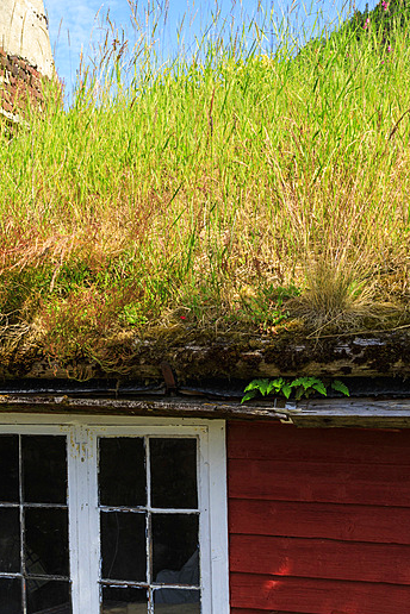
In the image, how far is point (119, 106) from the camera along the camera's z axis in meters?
5.97

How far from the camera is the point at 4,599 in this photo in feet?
15.0

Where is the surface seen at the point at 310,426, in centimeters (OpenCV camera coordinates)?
(50, 57, 374)

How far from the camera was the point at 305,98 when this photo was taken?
5432 millimetres

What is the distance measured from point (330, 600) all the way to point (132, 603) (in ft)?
3.94

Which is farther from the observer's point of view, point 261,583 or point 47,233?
point 47,233

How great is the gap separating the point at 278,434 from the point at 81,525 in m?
1.22

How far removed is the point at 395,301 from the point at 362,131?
1.62 meters

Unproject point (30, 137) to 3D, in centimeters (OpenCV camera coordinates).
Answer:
(-130, -125, 608)

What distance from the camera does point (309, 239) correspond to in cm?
415

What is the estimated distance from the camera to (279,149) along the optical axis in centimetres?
503

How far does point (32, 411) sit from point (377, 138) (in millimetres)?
2510

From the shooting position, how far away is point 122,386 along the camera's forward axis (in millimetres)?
3986

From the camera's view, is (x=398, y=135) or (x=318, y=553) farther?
(x=398, y=135)

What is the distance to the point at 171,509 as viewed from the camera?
415 cm

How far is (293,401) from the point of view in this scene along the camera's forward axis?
3.65 metres

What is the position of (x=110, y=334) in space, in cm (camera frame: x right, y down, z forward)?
(-47, 14, 393)

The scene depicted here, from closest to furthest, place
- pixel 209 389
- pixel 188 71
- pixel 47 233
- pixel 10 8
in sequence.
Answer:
pixel 209 389 → pixel 47 233 → pixel 188 71 → pixel 10 8

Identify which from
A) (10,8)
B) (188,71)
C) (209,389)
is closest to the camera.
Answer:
(209,389)

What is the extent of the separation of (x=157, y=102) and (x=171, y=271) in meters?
2.05

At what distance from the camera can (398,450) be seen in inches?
148

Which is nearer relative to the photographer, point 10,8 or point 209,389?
point 209,389

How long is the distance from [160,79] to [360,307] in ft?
10.5
